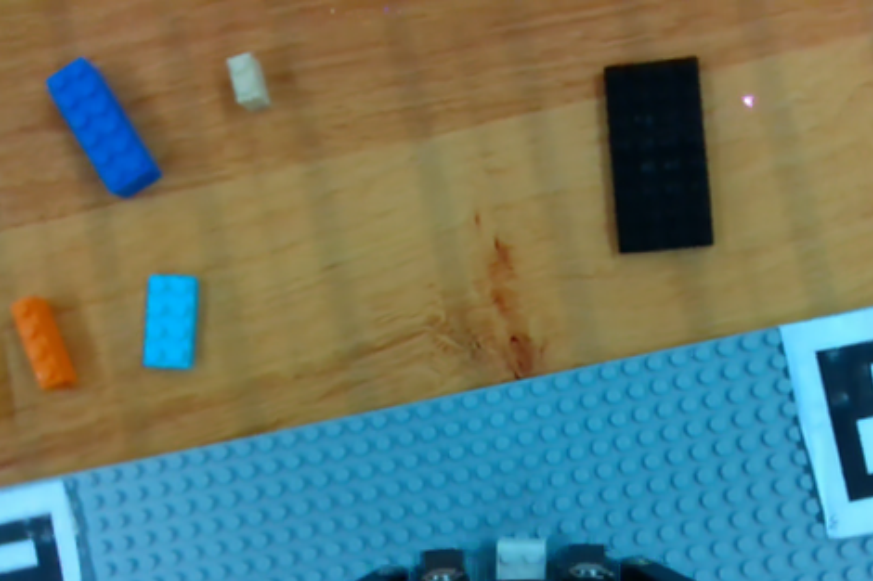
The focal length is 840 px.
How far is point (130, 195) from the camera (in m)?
0.300
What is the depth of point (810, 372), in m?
0.280
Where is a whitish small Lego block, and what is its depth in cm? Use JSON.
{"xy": [247, 80], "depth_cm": 28.7}
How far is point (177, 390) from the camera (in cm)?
29.6
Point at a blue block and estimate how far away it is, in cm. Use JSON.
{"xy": [91, 110], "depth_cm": 29.1}
